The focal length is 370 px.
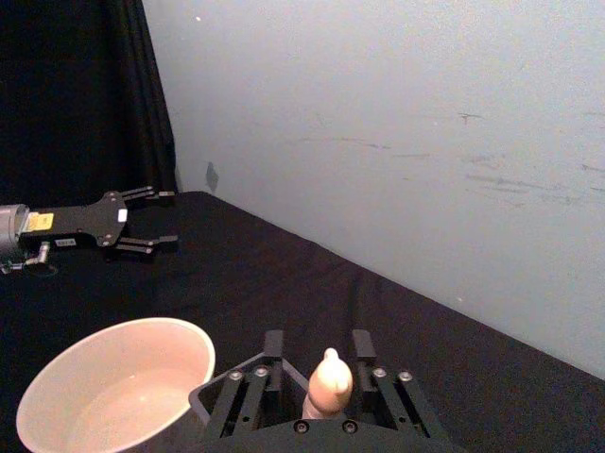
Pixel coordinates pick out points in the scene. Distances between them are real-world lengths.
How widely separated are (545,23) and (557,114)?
0.237ft

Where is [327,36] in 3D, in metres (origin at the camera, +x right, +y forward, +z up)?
(0.034, 0.472, 0.243)

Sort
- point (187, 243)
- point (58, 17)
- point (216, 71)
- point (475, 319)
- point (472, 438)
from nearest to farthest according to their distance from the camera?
1. point (472, 438)
2. point (475, 319)
3. point (187, 243)
4. point (216, 71)
5. point (58, 17)

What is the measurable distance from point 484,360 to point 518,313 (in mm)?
67

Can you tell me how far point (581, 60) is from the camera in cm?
28.2

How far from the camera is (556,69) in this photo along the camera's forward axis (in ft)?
0.97

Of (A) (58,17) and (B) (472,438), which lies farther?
(A) (58,17)

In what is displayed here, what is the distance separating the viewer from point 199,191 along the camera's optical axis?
0.93 metres

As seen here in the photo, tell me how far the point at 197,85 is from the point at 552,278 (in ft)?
2.39

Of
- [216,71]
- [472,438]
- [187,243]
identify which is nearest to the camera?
[472,438]

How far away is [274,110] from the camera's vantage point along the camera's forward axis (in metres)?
0.60

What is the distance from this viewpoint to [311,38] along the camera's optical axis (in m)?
0.49

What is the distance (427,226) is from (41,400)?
397 millimetres

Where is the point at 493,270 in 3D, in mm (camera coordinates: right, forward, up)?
(203, 389, -46)

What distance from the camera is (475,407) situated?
0.31 metres

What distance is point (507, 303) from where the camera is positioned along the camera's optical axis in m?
0.39

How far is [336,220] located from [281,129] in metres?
0.18

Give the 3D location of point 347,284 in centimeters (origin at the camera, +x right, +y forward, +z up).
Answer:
(6.2, 49.2, -7.6)

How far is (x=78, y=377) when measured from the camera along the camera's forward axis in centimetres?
29.4

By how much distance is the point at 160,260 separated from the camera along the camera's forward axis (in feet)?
1.95

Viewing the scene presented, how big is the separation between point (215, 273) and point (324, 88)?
0.30 m

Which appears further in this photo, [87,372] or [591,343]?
[591,343]

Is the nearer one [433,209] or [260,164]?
[433,209]
